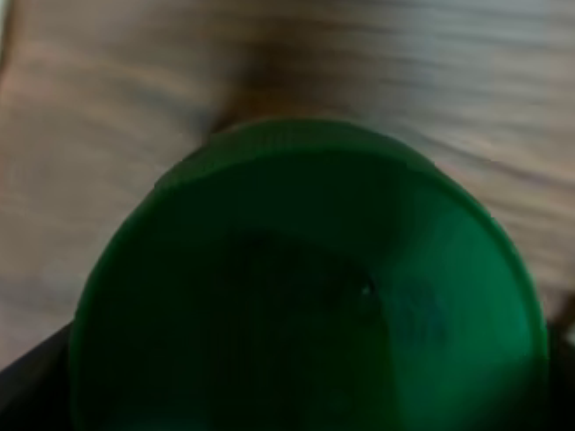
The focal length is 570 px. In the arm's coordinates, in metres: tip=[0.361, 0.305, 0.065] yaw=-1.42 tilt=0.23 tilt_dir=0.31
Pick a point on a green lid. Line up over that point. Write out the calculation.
Green lid: pixel (309, 321)
Where the gripper would land: (316, 346)
Gap right in the image ≈ 0.000 m
Gap up in the image ≈ 0.017 m
Image right, in the arm's axes = (cos(yaw), sin(yaw)) = (cos(-1.42), sin(-1.42)) = (0.150, -0.989)
Image up, in the arm's axes = (-sin(yaw), cos(yaw)) = (0.989, 0.150)
Move = gap right · image right + gap up · image up = 0.000 · (0.150, -0.989) + 0.017 · (0.989, 0.150) = (0.017, 0.003) m
Target = tip + move = (0.361, 0.305) + (0.017, 0.003) = (0.378, 0.308) m
Distance to move = √(0.017² + 0.003²) = 0.017 m
Lined up before moving (within 0.02 m)? 0.017 < 0.02, so yes
